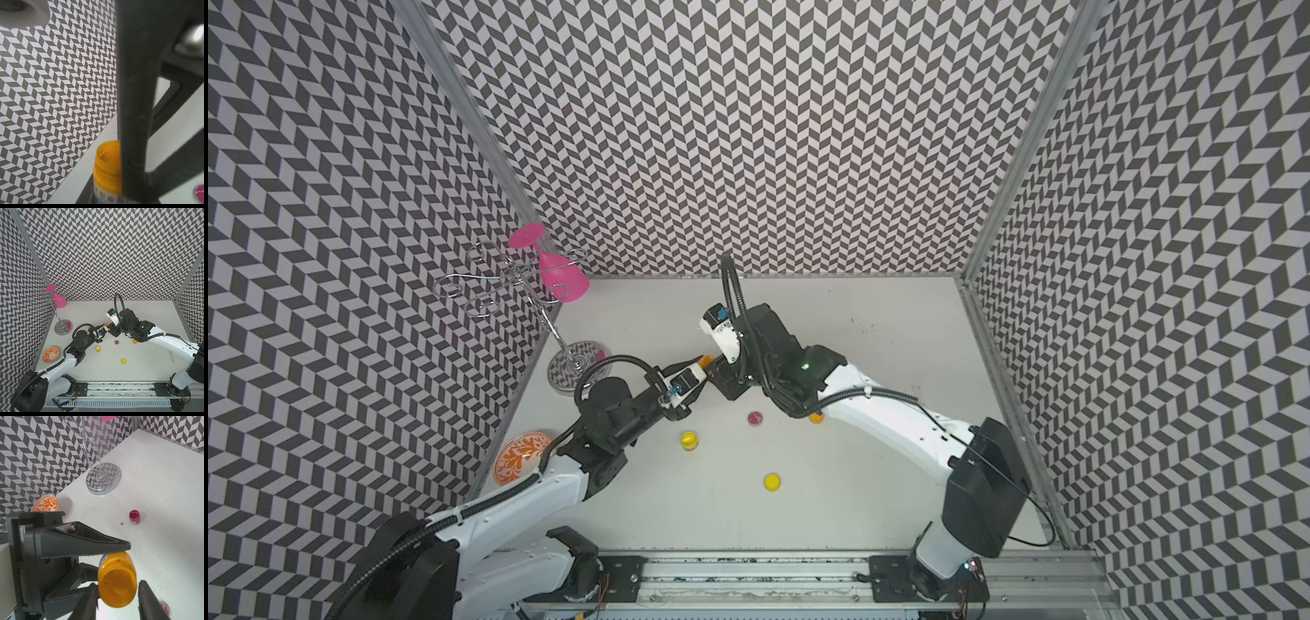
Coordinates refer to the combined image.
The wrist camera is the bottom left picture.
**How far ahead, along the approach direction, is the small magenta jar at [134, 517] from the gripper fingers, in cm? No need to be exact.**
27 centimeters from the fingertips.

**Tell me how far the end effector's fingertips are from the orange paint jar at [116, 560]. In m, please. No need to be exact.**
Estimated at 0.02 meters.

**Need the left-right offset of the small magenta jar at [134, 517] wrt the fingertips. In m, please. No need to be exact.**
It's 0.07 meters right.

